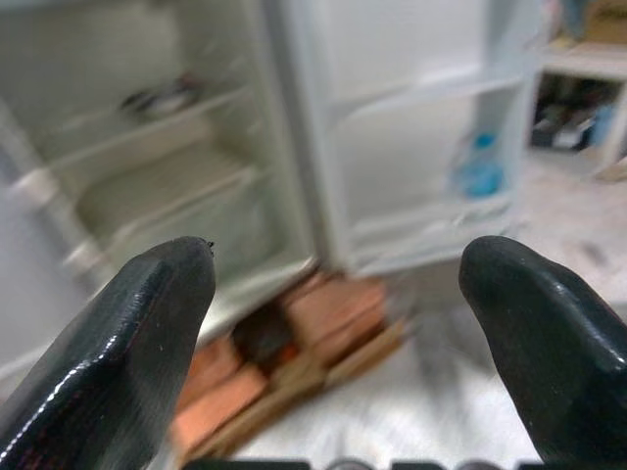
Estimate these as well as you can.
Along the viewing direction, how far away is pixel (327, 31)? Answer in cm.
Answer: approx. 59 centimetres
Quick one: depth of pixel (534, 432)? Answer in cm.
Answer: approx. 7 centimetres
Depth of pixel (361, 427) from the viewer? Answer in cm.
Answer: approx. 85 centimetres
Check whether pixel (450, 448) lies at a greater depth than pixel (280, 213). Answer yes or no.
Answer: no
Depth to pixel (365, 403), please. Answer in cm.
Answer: approx. 89 centimetres
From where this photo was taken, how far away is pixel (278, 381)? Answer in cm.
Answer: approx. 98 centimetres
